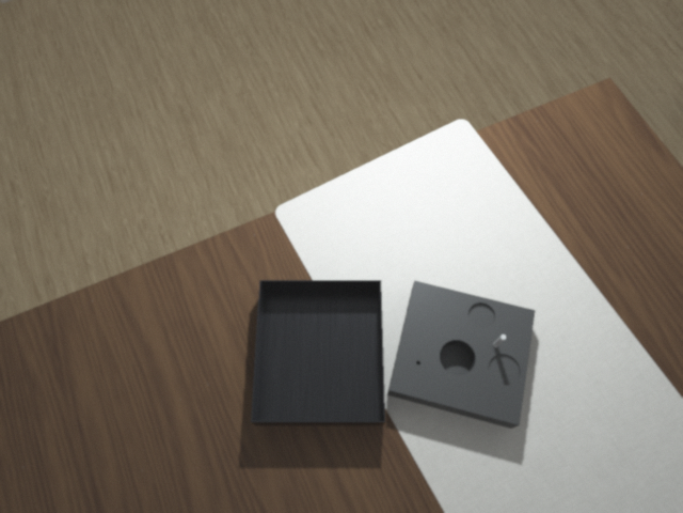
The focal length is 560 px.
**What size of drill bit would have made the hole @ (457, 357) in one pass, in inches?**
2

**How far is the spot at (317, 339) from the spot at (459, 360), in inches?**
7

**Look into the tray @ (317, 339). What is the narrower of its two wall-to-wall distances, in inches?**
6

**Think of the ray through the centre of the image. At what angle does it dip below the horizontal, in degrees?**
67

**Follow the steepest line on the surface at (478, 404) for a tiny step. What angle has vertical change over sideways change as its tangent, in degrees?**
0

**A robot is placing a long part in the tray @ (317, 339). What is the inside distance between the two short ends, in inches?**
7

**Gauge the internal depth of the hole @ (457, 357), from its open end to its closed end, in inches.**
1

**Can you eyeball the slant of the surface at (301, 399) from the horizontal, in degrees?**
0

